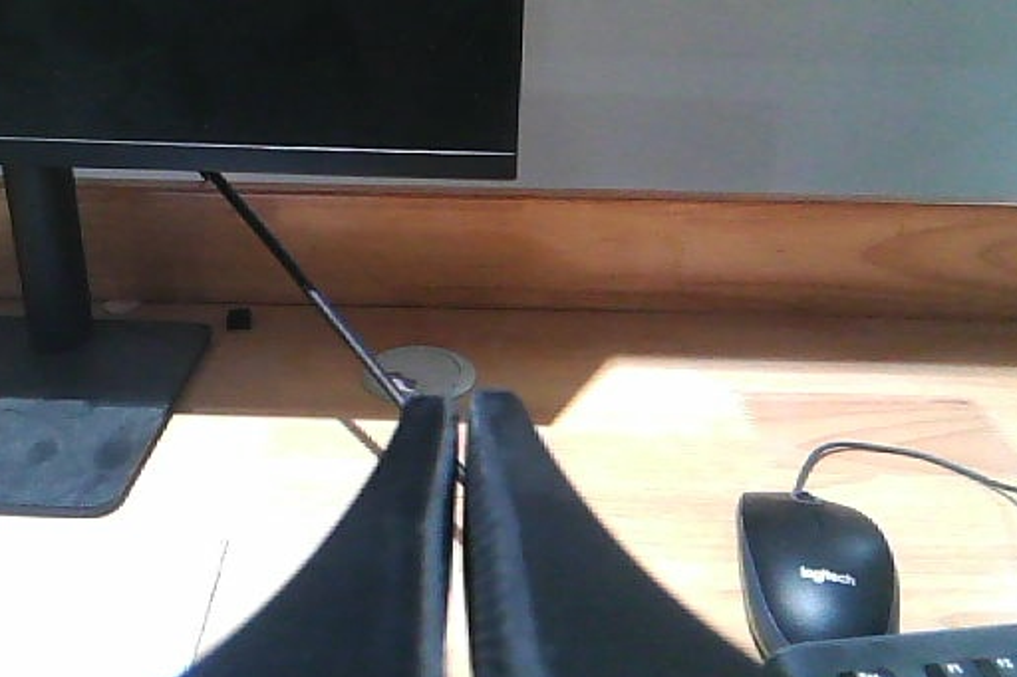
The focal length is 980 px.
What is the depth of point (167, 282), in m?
0.662
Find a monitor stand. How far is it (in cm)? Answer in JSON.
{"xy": [32, 415], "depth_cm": 51.9}
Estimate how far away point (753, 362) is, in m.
0.597
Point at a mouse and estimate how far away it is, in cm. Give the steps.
Pixel: (819, 564)
Edge pixels: (742, 577), (891, 553)
Apparent size = sqrt((891 - 742)^2 + (577 - 553)^2) = 151 px
Real size: about 6.0 cm
Distance = focal length * real size / apparent size = 980 * 6.0 / 151 = 38.9 cm
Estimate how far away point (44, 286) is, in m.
0.578
